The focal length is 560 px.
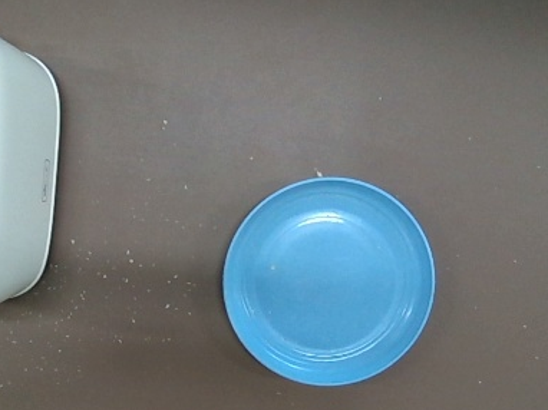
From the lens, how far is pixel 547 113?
56.6 centimetres

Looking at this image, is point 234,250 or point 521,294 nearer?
point 234,250

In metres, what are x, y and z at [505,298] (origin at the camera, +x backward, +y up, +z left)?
(-0.571, -0.094, -0.228)

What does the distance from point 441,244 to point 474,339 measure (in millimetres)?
102

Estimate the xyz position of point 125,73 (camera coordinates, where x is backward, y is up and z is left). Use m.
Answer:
(-0.520, 0.124, 0.141)

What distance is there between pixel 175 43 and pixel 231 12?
0.060 metres

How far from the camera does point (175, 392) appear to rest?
53.9cm

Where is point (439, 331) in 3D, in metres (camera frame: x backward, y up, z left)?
(-0.565, -0.127, -0.163)

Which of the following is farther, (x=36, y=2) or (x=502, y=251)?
(x=502, y=251)

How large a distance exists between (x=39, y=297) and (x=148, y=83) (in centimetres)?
23.3

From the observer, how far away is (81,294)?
1.721ft

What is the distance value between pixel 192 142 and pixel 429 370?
0.326m

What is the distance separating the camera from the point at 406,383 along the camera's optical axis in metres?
0.564

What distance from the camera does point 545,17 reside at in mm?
562

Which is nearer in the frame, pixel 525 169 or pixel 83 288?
pixel 83 288

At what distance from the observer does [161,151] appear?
0.527m

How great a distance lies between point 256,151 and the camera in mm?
538

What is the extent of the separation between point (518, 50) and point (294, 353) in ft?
1.185

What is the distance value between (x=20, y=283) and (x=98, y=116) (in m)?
0.171

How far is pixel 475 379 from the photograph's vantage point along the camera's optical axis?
57.2 centimetres

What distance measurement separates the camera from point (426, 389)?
0.567m
